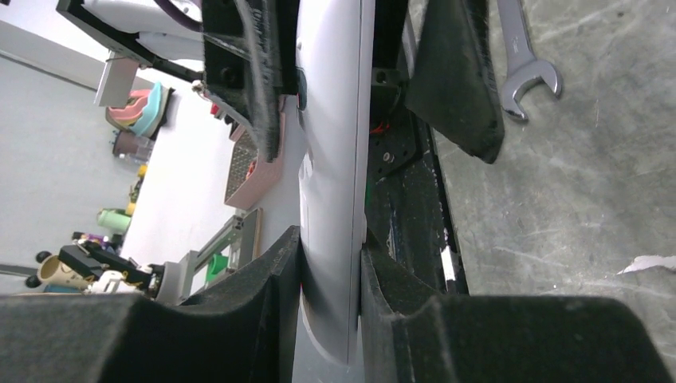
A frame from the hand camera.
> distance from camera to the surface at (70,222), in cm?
239.0 centimetres.
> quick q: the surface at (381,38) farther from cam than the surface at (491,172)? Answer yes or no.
No.
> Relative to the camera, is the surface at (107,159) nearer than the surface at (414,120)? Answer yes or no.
No.
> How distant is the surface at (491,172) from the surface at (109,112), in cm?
311.2 centimetres.
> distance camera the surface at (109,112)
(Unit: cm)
265.2 centimetres.
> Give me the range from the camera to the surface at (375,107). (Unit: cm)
40.1 centimetres.
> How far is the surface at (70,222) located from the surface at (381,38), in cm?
294.5 centimetres.
